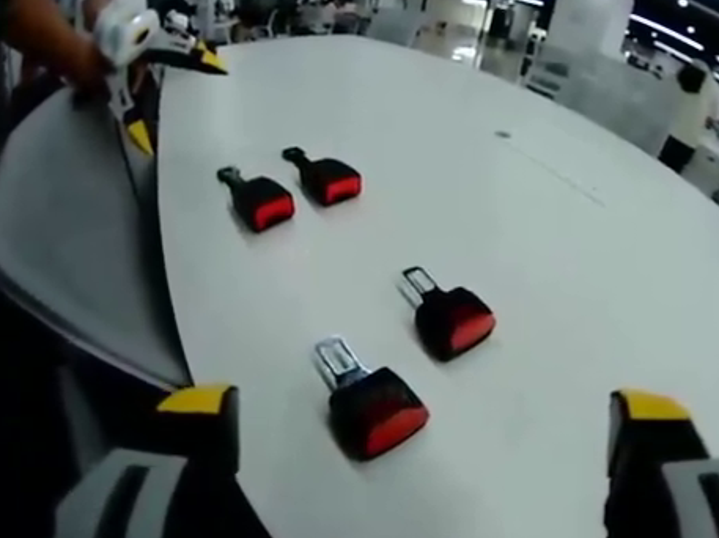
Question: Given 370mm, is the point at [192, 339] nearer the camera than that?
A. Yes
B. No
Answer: A

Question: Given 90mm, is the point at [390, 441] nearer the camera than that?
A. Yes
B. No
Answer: B

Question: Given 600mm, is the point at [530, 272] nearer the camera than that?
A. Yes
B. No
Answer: A

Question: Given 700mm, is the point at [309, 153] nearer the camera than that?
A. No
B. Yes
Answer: B

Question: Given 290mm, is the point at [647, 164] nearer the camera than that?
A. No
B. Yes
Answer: A

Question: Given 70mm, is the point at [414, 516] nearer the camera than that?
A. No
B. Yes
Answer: A

